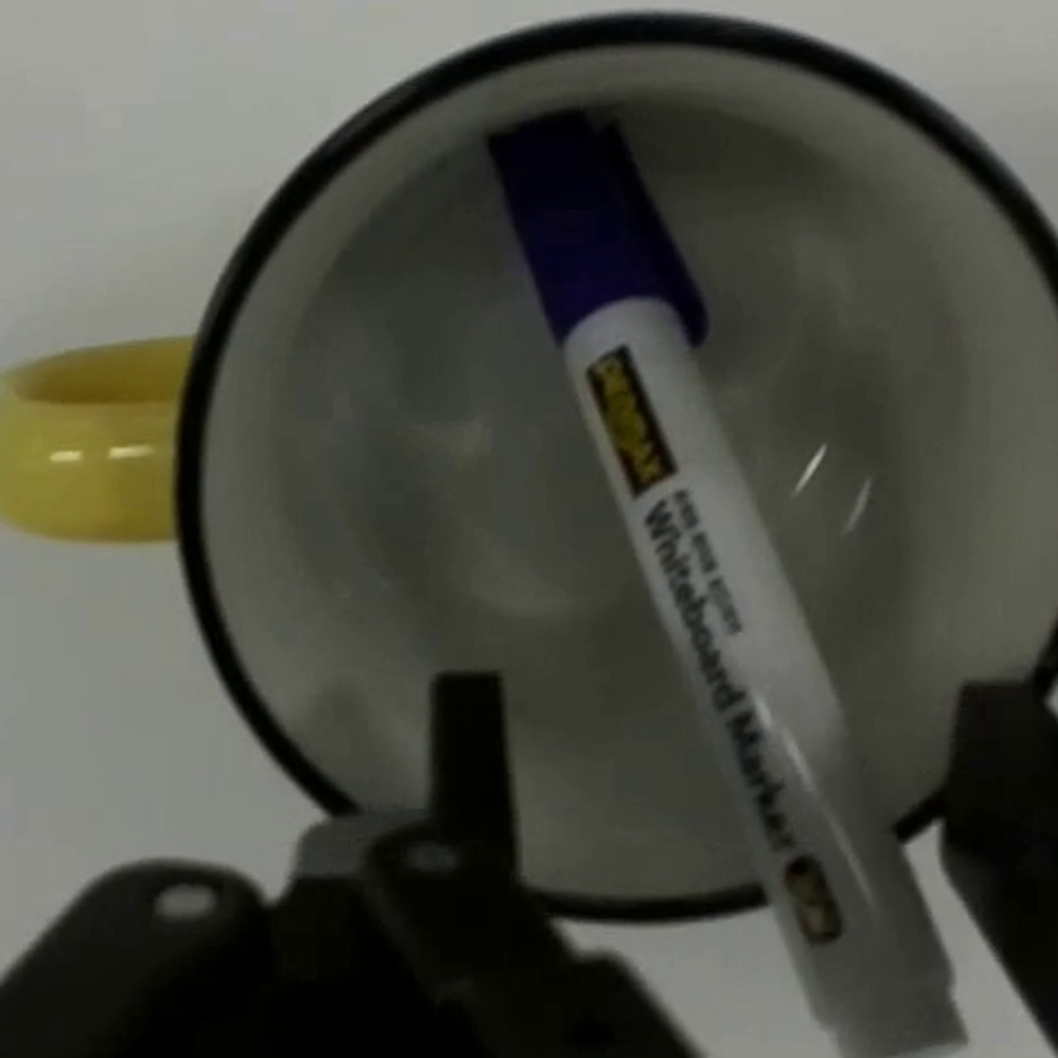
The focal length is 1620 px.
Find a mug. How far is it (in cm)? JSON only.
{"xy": [336, 439], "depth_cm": 22.6}
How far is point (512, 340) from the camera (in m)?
0.237
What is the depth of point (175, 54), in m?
0.233
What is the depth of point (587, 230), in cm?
20.0
